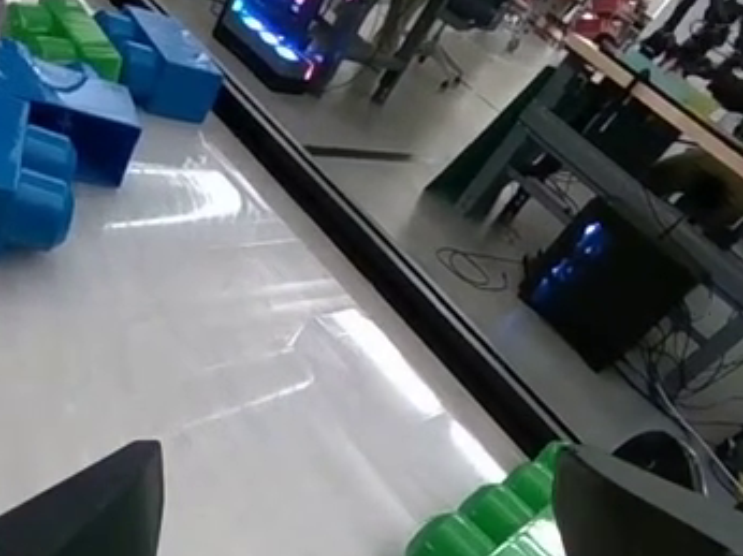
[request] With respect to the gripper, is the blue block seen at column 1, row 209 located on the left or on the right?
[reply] Left.
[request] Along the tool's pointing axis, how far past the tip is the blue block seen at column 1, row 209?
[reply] About 14.0 cm.
